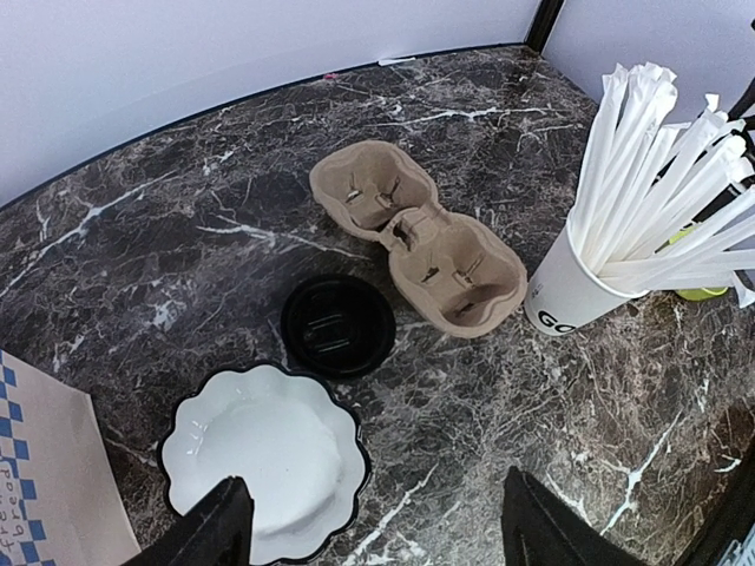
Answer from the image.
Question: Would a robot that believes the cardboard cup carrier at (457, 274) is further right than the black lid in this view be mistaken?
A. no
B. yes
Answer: A

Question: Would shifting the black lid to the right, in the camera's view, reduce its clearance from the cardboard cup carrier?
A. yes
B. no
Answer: A

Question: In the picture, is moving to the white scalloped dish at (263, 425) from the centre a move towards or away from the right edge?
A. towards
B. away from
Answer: B

